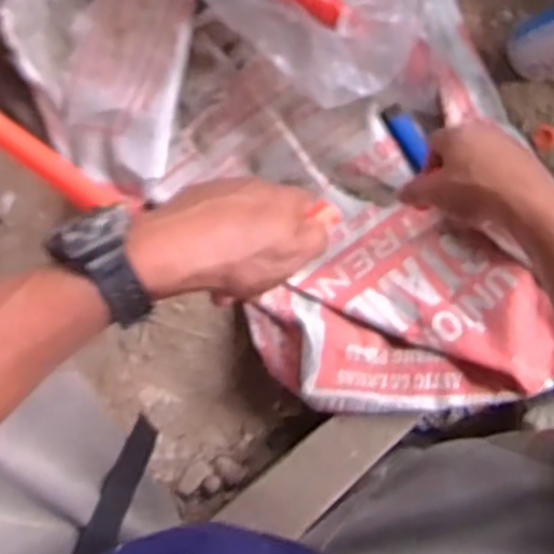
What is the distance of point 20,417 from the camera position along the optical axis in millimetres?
495

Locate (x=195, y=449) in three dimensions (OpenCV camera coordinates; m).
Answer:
(-0.097, 0.203, 0.865)

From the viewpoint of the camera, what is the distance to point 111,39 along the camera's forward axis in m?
0.821

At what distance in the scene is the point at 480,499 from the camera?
49.8 cm

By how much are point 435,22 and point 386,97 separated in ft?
0.296

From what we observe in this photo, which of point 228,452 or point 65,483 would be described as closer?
point 65,483

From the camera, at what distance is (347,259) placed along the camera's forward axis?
842 mm

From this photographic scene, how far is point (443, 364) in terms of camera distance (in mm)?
788

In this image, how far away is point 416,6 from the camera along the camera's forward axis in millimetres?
765

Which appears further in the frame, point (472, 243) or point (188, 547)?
point (472, 243)

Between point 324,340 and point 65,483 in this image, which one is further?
point 324,340

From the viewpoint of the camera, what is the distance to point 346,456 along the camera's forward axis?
31.50 inches

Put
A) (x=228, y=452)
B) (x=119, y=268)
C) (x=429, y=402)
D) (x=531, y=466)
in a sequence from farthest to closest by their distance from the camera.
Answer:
(x=228, y=452), (x=429, y=402), (x=531, y=466), (x=119, y=268)

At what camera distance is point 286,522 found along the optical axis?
0.811 meters

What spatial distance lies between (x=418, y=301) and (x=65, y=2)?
0.512 m

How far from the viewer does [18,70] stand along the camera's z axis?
0.830 m

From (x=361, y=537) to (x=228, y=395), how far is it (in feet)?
1.091

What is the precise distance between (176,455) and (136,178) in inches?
12.82

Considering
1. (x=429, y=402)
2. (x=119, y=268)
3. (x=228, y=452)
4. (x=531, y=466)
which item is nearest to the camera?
(x=119, y=268)

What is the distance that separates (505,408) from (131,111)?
522 mm

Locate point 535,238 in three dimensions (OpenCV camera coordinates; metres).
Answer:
(0.176, -0.026, 0.509)

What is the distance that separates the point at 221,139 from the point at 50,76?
204mm

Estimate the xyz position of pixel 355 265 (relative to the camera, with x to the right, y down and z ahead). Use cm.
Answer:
(8.9, -1.3, 84.2)
